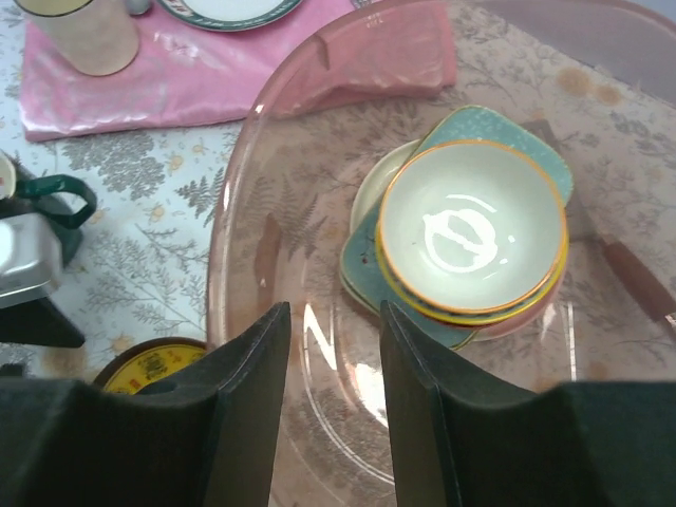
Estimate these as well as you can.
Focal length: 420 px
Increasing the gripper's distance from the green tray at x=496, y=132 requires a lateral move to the left.
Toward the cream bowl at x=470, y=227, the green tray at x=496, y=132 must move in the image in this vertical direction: down.
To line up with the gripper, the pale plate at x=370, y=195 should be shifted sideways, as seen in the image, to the left.
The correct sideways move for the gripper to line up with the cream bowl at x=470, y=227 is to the right.
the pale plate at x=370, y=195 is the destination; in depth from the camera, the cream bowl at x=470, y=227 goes farther
